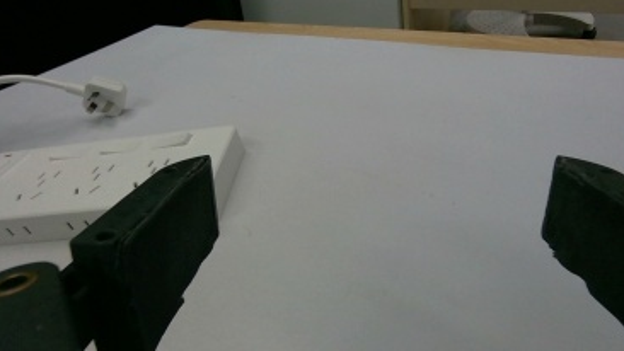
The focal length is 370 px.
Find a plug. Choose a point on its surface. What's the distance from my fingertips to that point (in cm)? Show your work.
Where the fingertips would meet: pixel (374, 167), depth ≈ 11.2 cm
Plug: pixel (106, 91), depth ≈ 38.1 cm
Forward = object depth − fingertip depth = 38.1 − 11.2 = 26.9 cm
Right of the fingertips ≈ -25.6 cm
Down from the fingertips ≈ -6.4 cm
Total distance = √(forward² + right² + down²) = √(26.9² + (-25.6)² + (-6.4)²) = 37.7 cm
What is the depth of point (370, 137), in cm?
29.7
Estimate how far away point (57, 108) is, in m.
0.443
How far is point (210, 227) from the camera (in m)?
0.088
